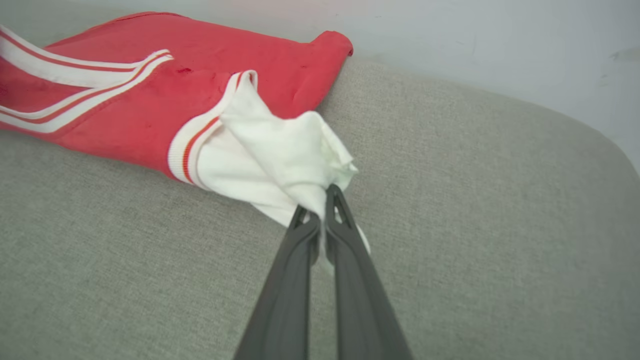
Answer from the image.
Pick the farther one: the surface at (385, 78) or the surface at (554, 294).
the surface at (385, 78)
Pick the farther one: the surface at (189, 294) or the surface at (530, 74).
the surface at (530, 74)
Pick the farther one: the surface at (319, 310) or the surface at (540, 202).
the surface at (540, 202)
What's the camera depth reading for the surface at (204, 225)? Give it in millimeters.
172 mm
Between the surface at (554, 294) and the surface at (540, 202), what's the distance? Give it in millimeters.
76 mm
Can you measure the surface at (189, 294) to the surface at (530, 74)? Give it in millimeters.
541 mm
